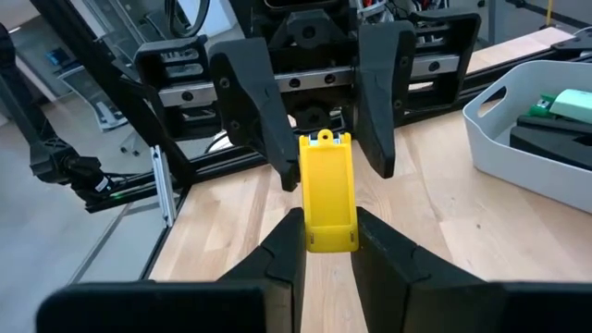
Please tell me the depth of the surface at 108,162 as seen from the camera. 311.8cm
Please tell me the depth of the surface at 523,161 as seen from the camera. 30.6cm
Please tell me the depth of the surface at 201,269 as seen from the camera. 42.4cm
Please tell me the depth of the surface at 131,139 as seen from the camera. 326.2cm
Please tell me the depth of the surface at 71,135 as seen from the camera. 399.2cm
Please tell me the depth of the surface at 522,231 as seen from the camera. 29.8cm
